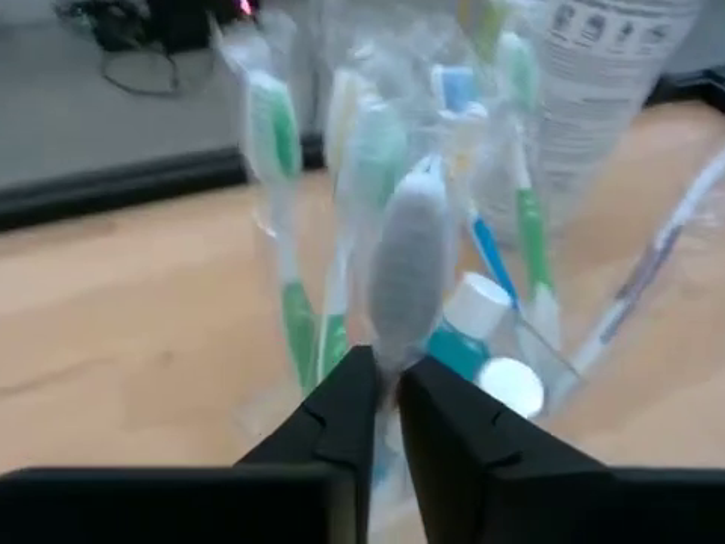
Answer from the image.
Query: Does hugging the left side of the frame give less or more clearance from the white cap @ (476,307) than hugging the right side?
Result: More
Query: Which side edge of the image, right or left, would the white cap @ (476,307) reach first if pushed sideways along the shortest route out?
Result: Right
